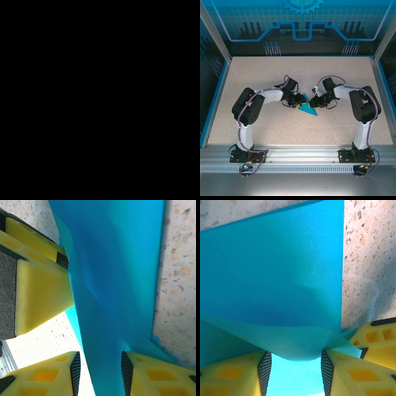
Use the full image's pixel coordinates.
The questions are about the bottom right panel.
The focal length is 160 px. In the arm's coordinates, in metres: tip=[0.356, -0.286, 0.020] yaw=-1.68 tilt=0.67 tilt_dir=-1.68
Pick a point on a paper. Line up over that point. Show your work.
Paper: pixel (264, 273)
Going straight down, the gripper lands at: (295, 356)
Offset right in the image: about -0.010 m
Offset up in the image: about 0.051 m
Image right, in the arm's axes = (cos(yaw), sin(yaw)) = (cos(-1.68), sin(-1.68)) = (-0.109, -0.994)
Image up, in the arm's axes = (-sin(yaw), cos(yaw)) = (0.994, -0.109)
Move = offset right * image right + offset up * image up = -0.010 * (-0.109, -0.994) + 0.051 * (0.994, -0.109) = (0.052, 0.004) m
Goal = tip + move = (0.356, -0.286) + (0.052, 0.004) = (0.408, -0.282) m
Length of the move = sqrt(0.052^2 + 0.004^2) = 0.052 m
Lined up already (within 0.02 m)? 0.052 >= 0.02, so no
